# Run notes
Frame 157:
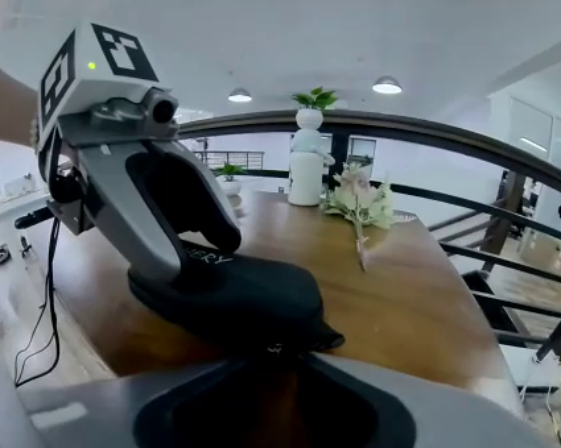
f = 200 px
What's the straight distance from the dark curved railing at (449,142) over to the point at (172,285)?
79.4 centimeters
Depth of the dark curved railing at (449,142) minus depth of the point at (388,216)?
14.5 centimeters
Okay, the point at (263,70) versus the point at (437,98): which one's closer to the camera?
the point at (437,98)
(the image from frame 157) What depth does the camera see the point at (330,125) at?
64.6 centimeters
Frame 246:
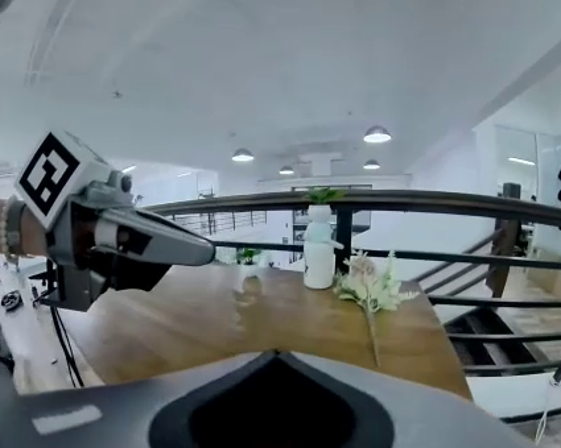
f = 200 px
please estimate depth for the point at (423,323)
32.4 centimeters
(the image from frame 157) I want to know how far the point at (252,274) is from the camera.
11.1 centimeters
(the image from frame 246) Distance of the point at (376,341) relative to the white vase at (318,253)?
26.7 centimeters
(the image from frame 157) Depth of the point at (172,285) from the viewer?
10.2 centimeters
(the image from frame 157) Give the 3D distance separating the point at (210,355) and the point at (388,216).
38.6 centimeters
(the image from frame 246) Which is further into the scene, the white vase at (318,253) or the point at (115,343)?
the white vase at (318,253)
